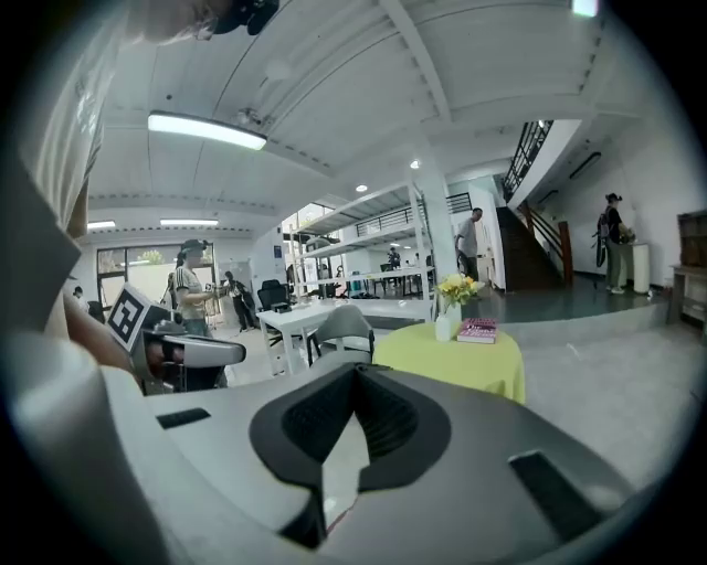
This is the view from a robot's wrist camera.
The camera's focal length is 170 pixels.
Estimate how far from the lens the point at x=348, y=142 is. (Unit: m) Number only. 2.011
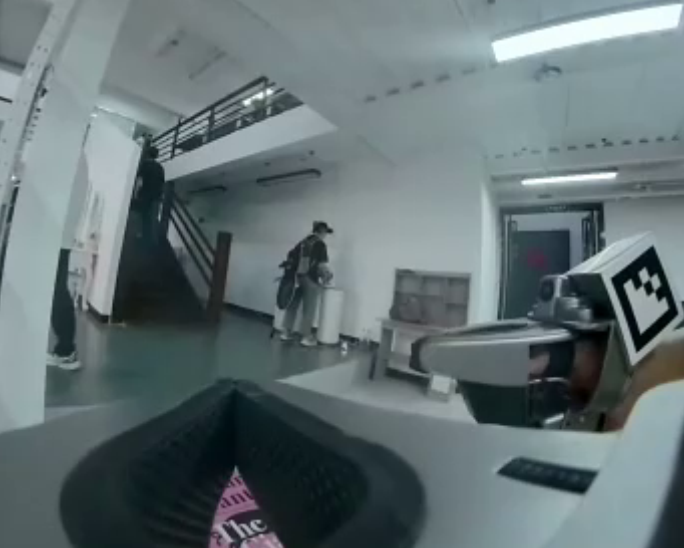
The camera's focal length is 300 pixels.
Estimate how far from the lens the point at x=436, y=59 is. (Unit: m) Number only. 2.189
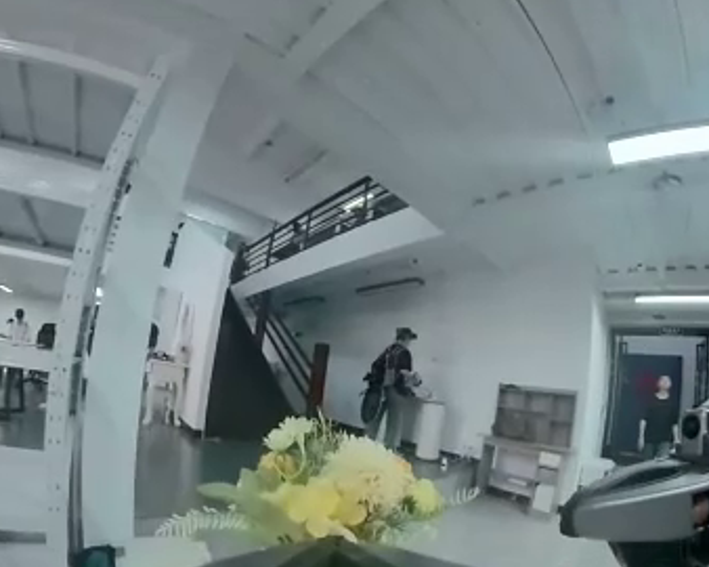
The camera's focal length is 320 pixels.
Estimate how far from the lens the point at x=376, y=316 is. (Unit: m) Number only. 5.089
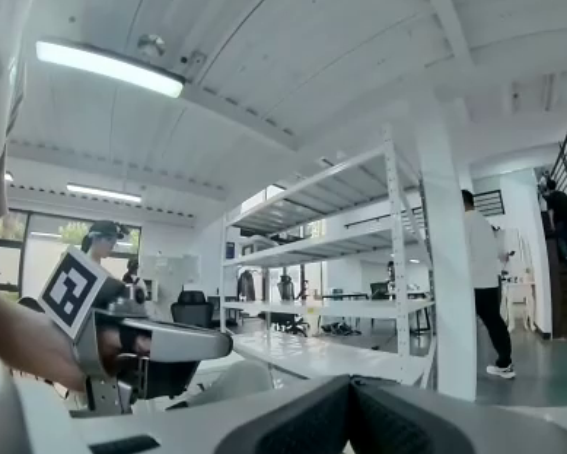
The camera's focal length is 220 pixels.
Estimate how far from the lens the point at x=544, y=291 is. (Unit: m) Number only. 1.400
